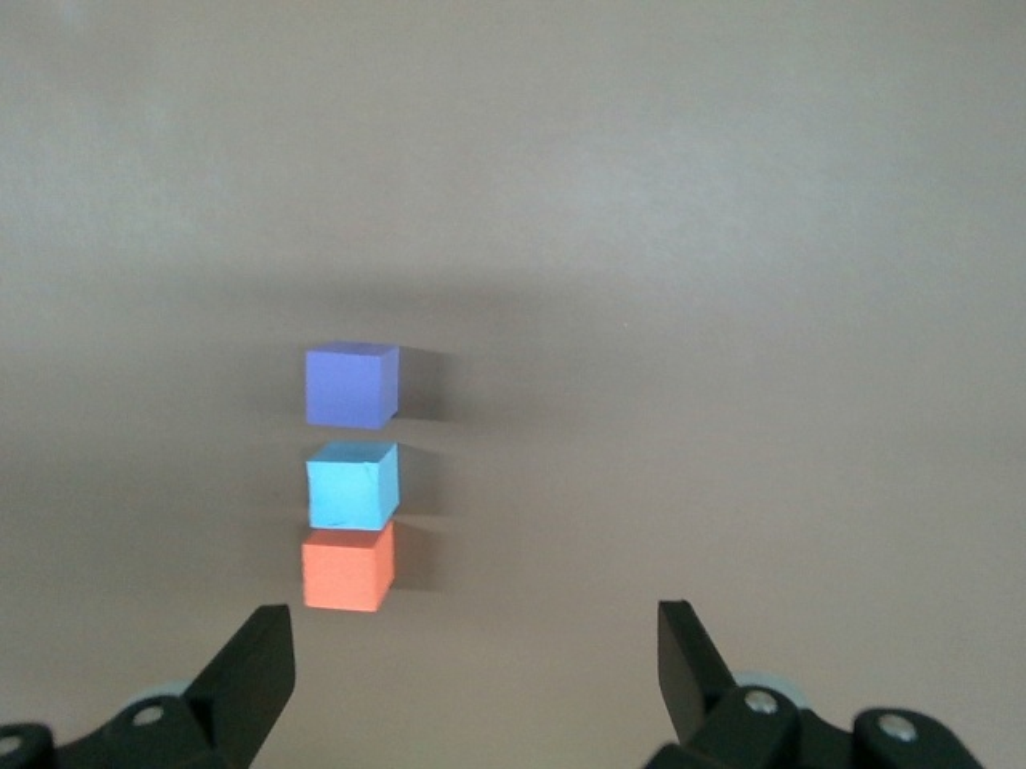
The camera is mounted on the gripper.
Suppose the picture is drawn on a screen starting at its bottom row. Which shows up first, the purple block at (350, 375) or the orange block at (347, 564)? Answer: the orange block
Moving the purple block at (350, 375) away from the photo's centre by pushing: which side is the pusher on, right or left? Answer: right
